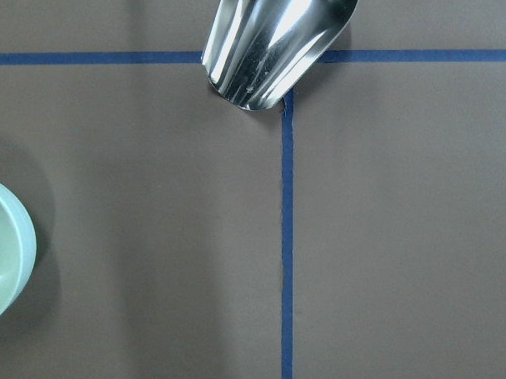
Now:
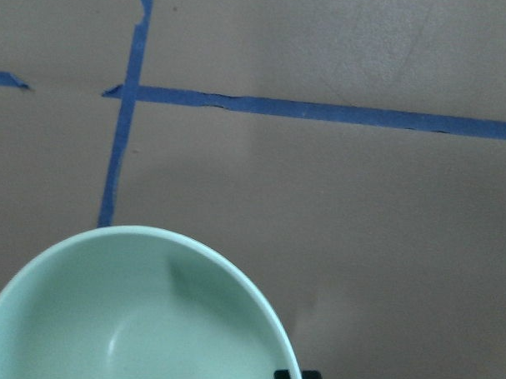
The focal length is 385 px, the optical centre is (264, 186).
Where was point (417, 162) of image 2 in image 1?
[31, 86]
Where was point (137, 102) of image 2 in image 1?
out of view
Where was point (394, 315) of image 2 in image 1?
[33, 183]
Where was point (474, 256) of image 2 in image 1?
[73, 140]
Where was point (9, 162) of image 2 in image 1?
out of view
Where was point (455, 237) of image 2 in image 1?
[60, 130]
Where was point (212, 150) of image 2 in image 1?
out of view
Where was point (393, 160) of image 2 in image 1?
[16, 86]
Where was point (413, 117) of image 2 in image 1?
[24, 56]
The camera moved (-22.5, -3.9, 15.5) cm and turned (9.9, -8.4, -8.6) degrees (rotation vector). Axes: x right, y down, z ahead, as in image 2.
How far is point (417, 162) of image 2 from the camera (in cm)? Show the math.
In image 1: (31, 86)
Lens distortion: small
Corrected for the turn = (31, 86) rotated by (-9.9, 8.4, 8.6) degrees = (119, 133)
Disparity in x = 119 - 417 = -298 px
Pixels from centre = 119 - 264 = -145 px
Depth = (focal length × move right - pixels from centre × move ahead) / disparity = (385 × (-22.5) - (-145) × 15.5) / (-298) = (-8662.5 - (-2247.5)) / (-298) = -6415 / (-298) = 21.5 cm
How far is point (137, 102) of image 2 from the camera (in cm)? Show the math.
In image 1: out of view, so can't triangulate
Depth by eye ≈ 24.7 cm
